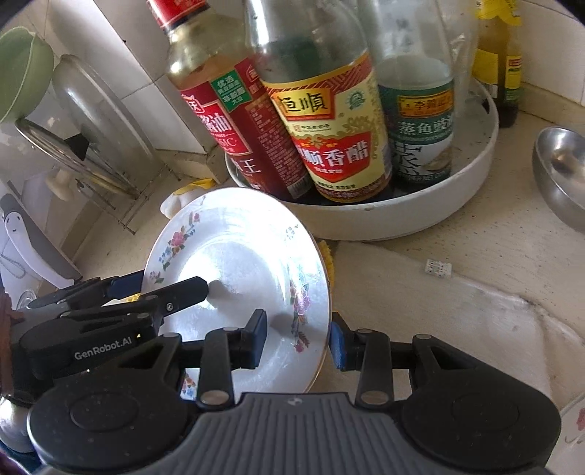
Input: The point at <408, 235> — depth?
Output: Approximately 8.5 inches.
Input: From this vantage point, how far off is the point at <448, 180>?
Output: Roughly 6.3 inches from the viewpoint.
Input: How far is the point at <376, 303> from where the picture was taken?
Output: 7.6 inches, roughly.
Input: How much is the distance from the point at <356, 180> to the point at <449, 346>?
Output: roughly 4.9 inches
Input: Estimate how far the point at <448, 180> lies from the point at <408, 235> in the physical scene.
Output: Around 2.6 inches, point to point.
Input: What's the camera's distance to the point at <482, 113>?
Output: It's roughly 7.5 inches from the lens.
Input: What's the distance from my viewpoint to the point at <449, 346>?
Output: It's roughly 3.0 inches from the lens.
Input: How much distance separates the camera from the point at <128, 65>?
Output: Maybe 8.5 inches.
